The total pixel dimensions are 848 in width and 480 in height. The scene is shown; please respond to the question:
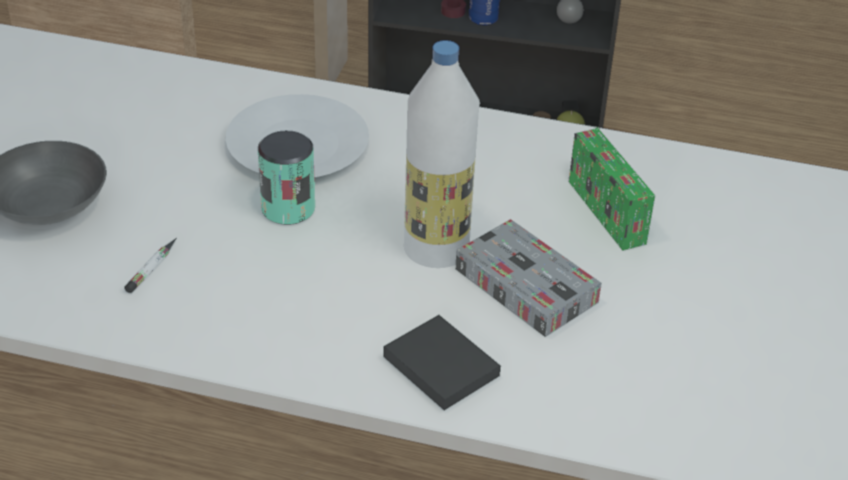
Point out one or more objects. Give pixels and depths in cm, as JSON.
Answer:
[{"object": "bowl", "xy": [49, 181], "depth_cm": 188.2}]

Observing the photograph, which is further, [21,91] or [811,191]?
[21,91]

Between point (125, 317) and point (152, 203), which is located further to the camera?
point (152, 203)

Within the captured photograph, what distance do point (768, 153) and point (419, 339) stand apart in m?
1.686

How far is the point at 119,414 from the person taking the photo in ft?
8.003

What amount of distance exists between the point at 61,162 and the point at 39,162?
30mm

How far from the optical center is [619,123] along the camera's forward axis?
10.405ft

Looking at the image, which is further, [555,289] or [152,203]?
[152,203]

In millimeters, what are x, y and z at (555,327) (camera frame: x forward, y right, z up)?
(1687, 164, -109)

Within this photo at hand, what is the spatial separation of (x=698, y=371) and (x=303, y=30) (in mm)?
2025

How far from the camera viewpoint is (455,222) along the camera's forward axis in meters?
1.732

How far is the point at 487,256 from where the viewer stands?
5.713 ft

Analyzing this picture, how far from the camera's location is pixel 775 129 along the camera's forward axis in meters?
3.172

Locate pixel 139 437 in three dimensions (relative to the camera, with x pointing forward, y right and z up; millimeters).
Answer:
(2400, -504, -350)

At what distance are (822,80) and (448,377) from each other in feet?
6.747

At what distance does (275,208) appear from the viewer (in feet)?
5.948

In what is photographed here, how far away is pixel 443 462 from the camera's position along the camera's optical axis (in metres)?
2.377

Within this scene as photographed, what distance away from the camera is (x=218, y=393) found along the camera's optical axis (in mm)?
1622
